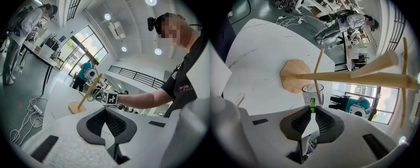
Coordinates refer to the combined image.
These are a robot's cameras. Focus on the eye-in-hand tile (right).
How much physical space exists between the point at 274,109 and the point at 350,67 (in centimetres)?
169.7

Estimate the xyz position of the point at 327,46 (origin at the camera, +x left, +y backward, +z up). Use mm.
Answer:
(-482, -1597, 1333)

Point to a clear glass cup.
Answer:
(312, 93)

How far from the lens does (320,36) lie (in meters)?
1.225

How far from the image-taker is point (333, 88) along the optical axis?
7.683ft

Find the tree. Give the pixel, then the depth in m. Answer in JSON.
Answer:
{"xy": [354, 77], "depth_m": 0.067}

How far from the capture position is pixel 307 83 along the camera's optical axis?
0.263 meters

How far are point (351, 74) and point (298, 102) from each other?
10.33 inches

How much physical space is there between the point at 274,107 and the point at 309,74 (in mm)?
211

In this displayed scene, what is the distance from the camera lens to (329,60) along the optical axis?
407mm

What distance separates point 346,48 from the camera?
913 mm

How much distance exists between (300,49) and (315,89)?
0.737 ft

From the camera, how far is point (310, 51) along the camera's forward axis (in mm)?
270

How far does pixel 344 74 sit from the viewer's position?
8.0 cm

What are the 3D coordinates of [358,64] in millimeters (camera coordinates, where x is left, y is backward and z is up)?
(-3045, -2625, 1225)

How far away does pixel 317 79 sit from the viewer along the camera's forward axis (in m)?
0.134

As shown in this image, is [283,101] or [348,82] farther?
[283,101]

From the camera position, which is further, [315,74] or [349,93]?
[349,93]

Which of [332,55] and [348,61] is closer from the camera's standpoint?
[348,61]
